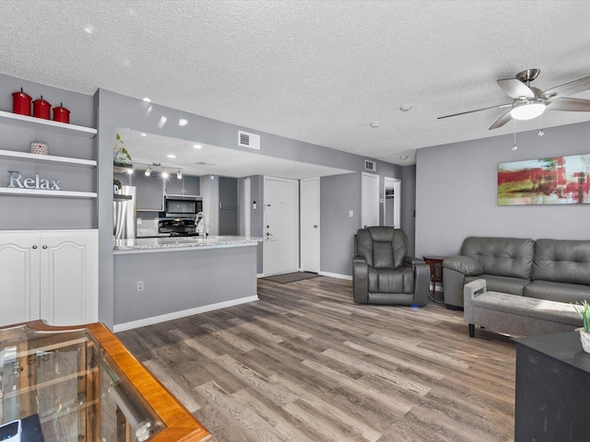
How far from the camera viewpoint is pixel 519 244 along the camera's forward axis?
13.2 feet

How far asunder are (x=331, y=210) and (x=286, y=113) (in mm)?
3140

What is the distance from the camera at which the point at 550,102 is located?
255 cm

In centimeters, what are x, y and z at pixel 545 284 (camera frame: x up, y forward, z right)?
(-71, 338, 281)

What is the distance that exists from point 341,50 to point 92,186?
2693 millimetres

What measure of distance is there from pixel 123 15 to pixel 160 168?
4.12 metres

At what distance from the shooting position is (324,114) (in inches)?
140

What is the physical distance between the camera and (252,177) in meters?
6.30

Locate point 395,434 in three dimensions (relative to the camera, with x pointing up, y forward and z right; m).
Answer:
(-1.19, 1.68, 0.56)

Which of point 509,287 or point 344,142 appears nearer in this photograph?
point 509,287

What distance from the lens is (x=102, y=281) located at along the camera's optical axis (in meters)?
2.93

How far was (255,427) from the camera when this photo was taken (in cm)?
174

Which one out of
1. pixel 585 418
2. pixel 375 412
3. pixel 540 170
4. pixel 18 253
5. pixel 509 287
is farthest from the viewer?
pixel 540 170

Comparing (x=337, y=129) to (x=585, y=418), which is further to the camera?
(x=337, y=129)

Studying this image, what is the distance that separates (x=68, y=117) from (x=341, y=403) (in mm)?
3374

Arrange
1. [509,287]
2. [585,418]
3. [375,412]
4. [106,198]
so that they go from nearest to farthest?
[585,418], [375,412], [106,198], [509,287]

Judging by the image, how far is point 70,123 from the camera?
2.90 meters

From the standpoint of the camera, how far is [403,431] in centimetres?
170

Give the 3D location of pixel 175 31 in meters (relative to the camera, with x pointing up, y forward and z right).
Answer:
(1.25, 1.99, -0.79)

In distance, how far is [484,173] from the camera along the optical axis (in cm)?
460

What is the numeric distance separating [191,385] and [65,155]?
97.8 inches

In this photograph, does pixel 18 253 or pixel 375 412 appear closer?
pixel 375 412

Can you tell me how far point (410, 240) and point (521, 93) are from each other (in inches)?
191
